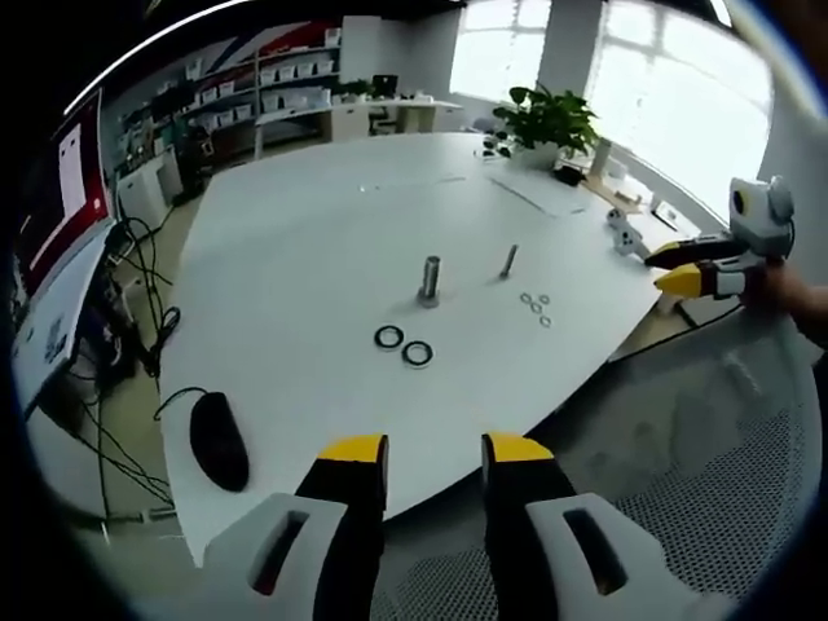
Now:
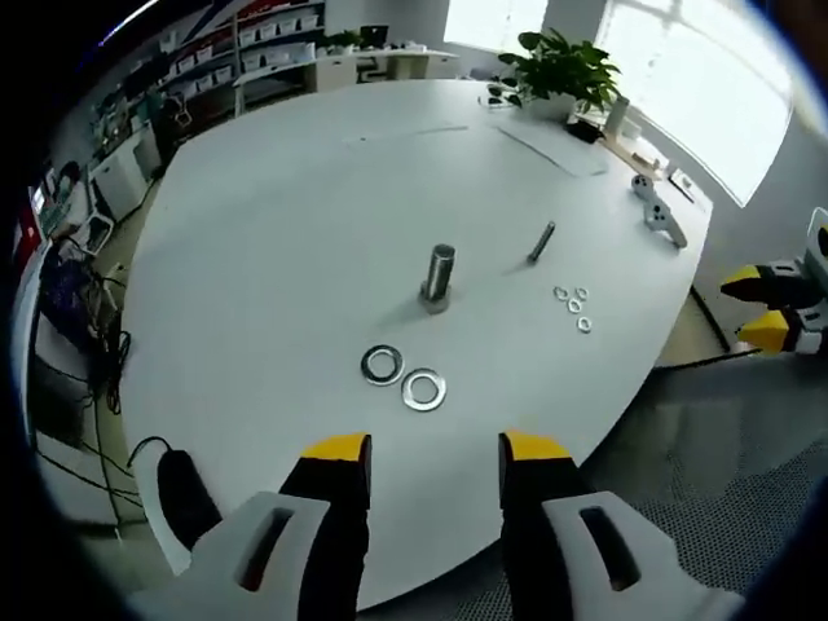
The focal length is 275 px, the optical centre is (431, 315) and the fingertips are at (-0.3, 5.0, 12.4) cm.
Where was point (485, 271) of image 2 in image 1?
[468, 282]
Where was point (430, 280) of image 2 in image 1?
[425, 283]
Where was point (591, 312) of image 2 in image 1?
[552, 312]
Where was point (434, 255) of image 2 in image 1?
[426, 263]
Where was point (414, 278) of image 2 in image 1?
[414, 286]
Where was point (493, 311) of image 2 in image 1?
[472, 308]
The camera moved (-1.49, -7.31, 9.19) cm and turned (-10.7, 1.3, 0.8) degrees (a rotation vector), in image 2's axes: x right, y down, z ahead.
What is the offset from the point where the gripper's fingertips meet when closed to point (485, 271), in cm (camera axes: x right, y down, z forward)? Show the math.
Match in image 1: (468, 282)
Lens distortion: small
With the camera's turn undone = (468, 282) rotated by (10.7, -1.3, -0.8) degrees = (462, 228)
Parallax in y = 228 - 271 = -43 px
Pixels from centre = 228 - 315 = -87 px
Depth = (focal length * move down - pixels from centre * move ahead) / parallax = (275 * (-7.31) - (-87) * 9.19) / (-43) = (-2010.25 - (-799.53)) / (-43) = -1210.72 / (-43) = 28.2 cm
Right of the camera ~ 5.7 cm
Down from the camera ~ -4.7 cm
From the fingertips = (right, down, depth) - fingertips = (5.7, -4.7, 28.2) - (-0.3, 5.0, 12.4) = (6.0, -9.7, 15.8) cm
Between the fingers? no
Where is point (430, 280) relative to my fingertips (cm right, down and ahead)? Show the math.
Match in image 1: (425, 283)
Lens distortion: small
With the camera's turn undone = (425, 283) rotated by (10.7, -1.3, -0.8) degrees = (418, 229)
Parallax in y = 229 - 280 = -51 px
Pixels from centre = 229 - 315 = -86 px
Depth = (focal length * move down - pixels from centre * move ahead) / parallax = (275 * (-7.31) - (-86) * 9.19) / (-51) = (-2010.25 - (-790.34)) / (-51) = -1219.91 / (-51) = 23.9 cm
Right of the camera = (x - centre x) * depth / focal length = (430 - 431) * 23.9 / 275 = -0.1 cm
Down from the camera = (y - centre y) * depth / focal length = (280 - 315) * 23.9 / 275 = -3.0 cm
From the fingertips = (right, down, depth) - fingertips = (-0.1, -3.0, 23.9) - (-0.3, 5.0, 12.4) = (0.2, -8.0, 11.5) cm
Between the fingers? no
